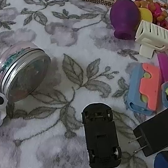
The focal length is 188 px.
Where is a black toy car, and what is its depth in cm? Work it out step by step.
Pixel: (101, 136)
Edges: (85, 138), (117, 133)
Size in pixels = √((117 − 85)² + (138 − 133)²) = 32 px
Real size ≈ 3.4 cm
Depth = focal length × real size ÷ size in pixels = 188 × 3.4 ÷ 32 = 20.0 cm
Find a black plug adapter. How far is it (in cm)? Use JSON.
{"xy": [160, 132], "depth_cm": 19.4}
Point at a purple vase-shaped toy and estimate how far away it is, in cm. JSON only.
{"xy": [124, 17], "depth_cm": 26.1}
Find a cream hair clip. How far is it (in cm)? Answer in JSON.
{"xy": [153, 37], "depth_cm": 24.3}
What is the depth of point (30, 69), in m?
0.197
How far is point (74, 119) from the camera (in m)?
0.226
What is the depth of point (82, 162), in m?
0.202
